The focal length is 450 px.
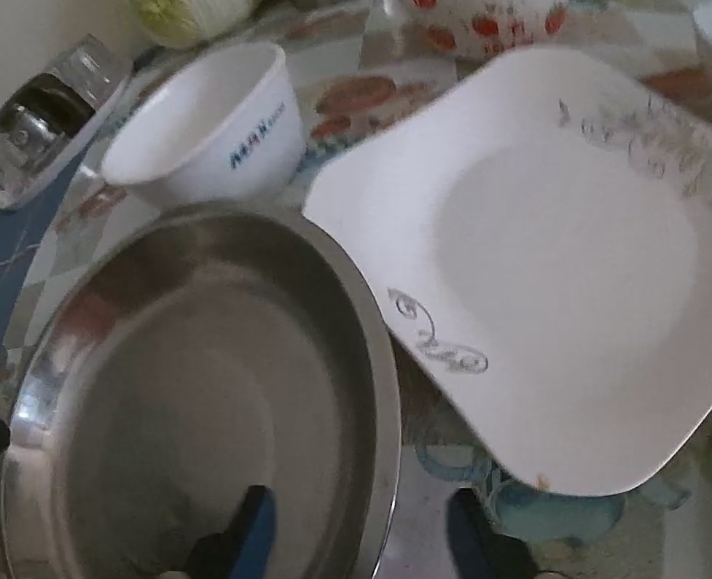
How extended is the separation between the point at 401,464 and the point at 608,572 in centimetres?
8.1

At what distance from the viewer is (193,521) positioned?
16.2 cm

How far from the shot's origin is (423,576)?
0.12 metres

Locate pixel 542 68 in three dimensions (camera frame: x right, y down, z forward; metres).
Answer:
(0.090, -0.115, 0.192)

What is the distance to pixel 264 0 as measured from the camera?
0.47 m

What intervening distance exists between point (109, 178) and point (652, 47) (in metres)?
0.34

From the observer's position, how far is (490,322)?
0.16m

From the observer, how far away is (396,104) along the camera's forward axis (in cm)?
25.4

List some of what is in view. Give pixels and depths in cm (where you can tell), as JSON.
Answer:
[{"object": "white bowl", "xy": [218, 120]}, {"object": "wide steel plate", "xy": [202, 418], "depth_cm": 18.7}, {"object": "white square plate", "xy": [567, 273], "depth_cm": 15.7}]

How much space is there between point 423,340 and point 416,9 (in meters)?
0.20

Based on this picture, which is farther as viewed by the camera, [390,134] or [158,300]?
[158,300]

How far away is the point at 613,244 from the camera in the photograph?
15.5 cm

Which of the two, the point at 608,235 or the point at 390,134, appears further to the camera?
the point at 390,134

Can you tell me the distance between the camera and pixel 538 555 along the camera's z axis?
114 mm

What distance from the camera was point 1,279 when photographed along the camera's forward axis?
0.38 m

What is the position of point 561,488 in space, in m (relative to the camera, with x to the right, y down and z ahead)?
(0.054, 0.049, 0.099)

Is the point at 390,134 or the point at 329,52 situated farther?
the point at 329,52

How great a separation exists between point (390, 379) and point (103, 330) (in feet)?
0.63
